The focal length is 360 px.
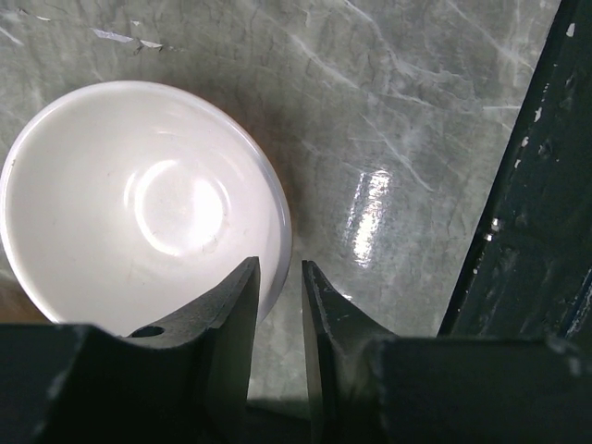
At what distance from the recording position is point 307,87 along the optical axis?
17.8 cm

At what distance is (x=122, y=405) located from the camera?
0.045 metres

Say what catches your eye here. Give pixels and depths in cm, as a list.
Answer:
- white bowl [139, 203]: 18.3 cm

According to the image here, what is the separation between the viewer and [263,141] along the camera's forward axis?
0.612 ft

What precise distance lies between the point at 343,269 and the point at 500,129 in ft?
0.355

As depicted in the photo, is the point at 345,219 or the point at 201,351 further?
the point at 345,219

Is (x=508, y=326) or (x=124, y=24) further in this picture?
(x=508, y=326)

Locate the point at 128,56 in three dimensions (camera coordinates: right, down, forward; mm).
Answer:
(-82, -83, 177)

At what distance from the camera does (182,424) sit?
2.55 inches

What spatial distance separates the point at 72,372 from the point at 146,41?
7.17 inches

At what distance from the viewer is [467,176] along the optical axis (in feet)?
0.614

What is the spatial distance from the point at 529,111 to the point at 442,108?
0.043 metres

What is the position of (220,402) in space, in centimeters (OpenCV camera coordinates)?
(-1.7, 4.2, 8.4)

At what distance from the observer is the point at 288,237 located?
0.150 m

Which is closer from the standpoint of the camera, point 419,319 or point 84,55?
point 84,55

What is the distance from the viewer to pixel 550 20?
0.167 m

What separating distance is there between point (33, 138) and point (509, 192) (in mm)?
219

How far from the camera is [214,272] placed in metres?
0.188
